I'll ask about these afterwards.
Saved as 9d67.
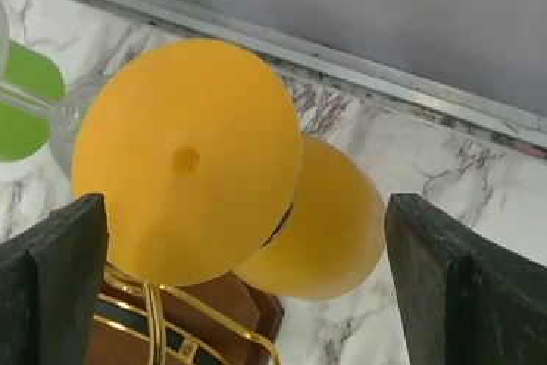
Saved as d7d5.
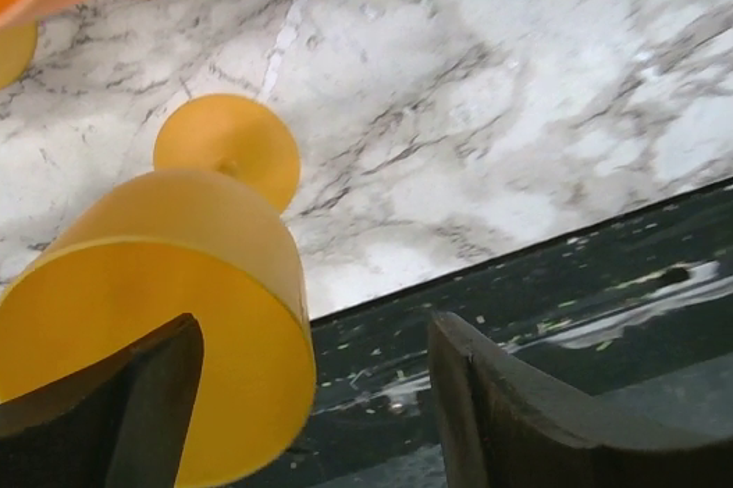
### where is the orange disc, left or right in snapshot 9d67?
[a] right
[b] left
b

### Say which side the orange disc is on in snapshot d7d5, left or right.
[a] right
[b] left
b

